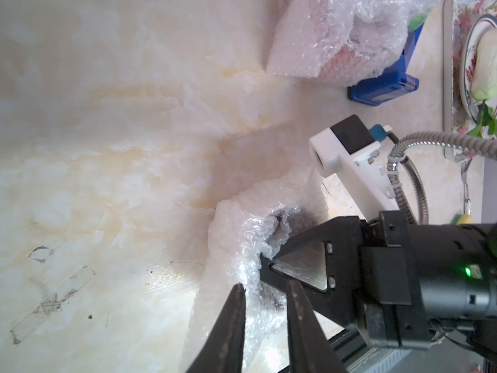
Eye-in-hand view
> Advance the TCP 6 cm along its approach direction: would it remain short of the bubble wrap sheet near (280, 207)?
yes
> Determine the left-right offset of the bubble wrap sheet near (280, 207) from the fingertips.
1.5 cm right
